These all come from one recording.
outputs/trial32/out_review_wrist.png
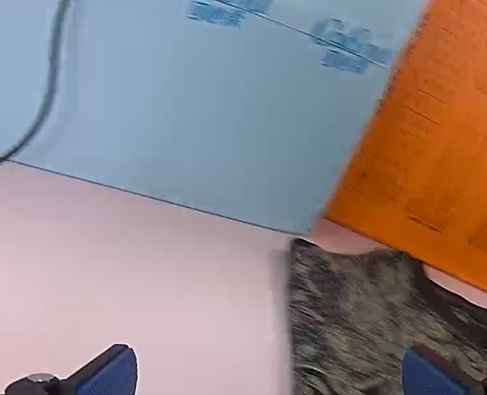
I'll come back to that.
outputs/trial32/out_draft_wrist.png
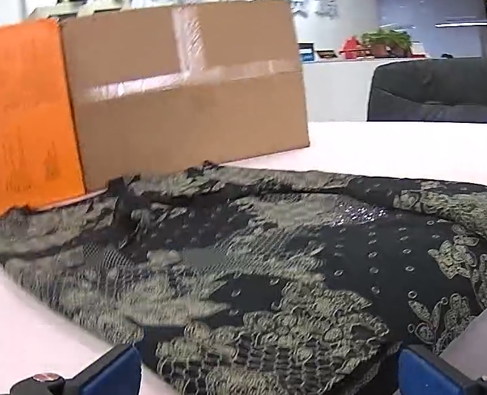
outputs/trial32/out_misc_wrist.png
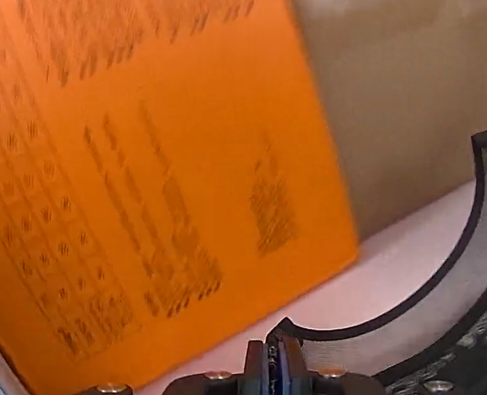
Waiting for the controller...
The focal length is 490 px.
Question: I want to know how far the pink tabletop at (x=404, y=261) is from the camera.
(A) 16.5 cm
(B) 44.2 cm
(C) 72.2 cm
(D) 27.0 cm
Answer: D

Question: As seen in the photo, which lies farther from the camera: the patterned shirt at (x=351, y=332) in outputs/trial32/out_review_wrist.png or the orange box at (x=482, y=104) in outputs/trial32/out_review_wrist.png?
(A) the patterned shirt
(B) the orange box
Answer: B

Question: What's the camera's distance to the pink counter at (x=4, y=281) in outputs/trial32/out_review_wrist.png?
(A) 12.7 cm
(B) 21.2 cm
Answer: B

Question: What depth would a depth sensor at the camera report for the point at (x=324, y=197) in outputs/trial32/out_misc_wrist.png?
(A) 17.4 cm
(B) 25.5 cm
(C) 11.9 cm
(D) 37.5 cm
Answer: B

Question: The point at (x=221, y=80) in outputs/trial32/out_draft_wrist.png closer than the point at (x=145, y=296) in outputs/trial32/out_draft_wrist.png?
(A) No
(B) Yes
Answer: A

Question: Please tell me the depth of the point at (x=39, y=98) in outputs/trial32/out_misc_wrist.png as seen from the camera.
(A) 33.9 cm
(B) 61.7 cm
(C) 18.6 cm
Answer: C

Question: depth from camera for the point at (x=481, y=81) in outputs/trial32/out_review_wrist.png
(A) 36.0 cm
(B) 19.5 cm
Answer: A

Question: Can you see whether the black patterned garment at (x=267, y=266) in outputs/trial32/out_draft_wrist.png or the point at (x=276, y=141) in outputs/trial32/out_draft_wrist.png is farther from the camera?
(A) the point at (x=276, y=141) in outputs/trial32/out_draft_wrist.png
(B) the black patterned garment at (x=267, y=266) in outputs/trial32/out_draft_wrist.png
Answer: A

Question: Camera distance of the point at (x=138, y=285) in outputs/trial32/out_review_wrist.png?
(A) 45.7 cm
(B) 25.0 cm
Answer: B

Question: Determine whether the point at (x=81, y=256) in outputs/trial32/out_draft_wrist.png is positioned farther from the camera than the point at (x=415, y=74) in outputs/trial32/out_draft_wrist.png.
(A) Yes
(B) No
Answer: B

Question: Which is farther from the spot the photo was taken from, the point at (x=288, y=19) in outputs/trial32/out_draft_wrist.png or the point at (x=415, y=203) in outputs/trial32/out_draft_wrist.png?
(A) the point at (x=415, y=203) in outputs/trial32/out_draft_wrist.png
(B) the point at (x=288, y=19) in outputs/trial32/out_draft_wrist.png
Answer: B

